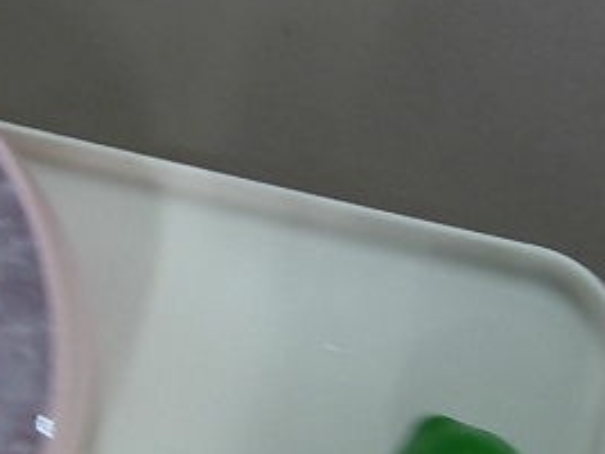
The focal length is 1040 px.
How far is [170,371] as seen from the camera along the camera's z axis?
0.364 m

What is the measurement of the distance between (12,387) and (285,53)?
15.0 centimetres

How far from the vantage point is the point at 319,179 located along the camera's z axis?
1.194ft

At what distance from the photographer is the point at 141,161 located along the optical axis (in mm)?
373

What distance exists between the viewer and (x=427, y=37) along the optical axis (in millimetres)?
363

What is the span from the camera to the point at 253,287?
362 millimetres

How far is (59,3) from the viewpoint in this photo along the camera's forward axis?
391 mm

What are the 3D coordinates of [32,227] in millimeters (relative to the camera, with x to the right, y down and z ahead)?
(-72, 0, 275)

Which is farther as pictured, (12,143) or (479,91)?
(12,143)

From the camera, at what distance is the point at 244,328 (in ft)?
1.184

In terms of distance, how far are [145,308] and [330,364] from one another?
0.227ft

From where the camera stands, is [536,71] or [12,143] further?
[12,143]

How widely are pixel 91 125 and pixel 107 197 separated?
0.028m

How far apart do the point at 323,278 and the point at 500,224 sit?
6.2 centimetres

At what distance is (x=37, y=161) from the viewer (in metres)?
0.382

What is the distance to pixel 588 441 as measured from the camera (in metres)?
0.334

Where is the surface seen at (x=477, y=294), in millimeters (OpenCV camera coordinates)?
(58, 22, 347)

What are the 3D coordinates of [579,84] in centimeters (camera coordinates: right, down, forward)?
(9.2, -4.7, 35.1)

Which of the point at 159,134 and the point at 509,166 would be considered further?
the point at 159,134

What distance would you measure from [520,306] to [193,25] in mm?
153

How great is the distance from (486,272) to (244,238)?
84mm
